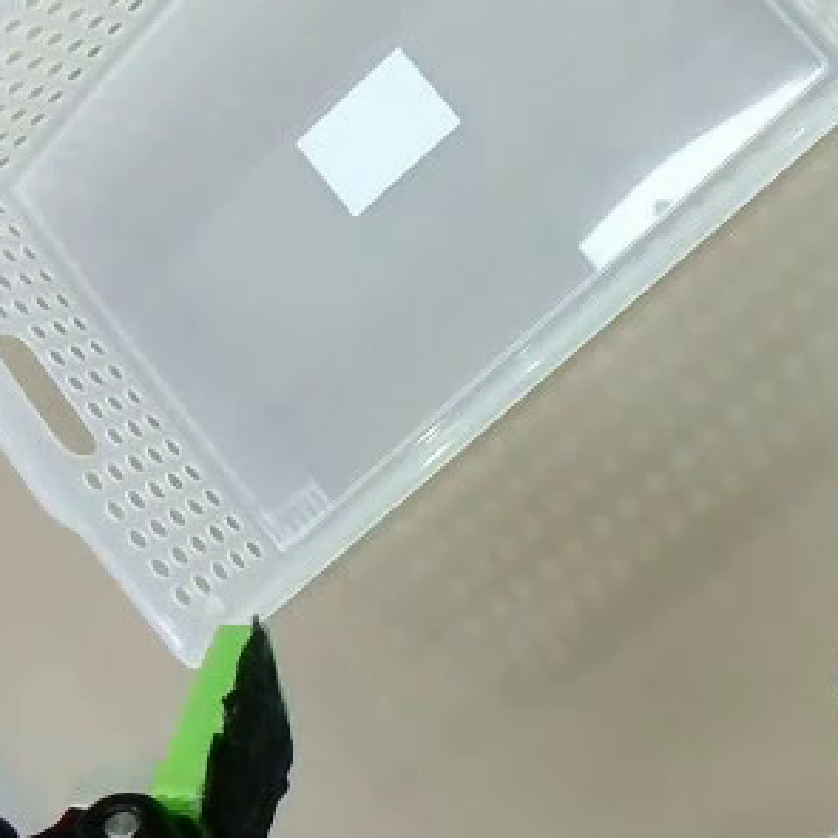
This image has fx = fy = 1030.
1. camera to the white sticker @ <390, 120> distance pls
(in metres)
0.347
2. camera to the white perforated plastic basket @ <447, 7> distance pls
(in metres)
0.340
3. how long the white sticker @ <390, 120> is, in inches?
1.9
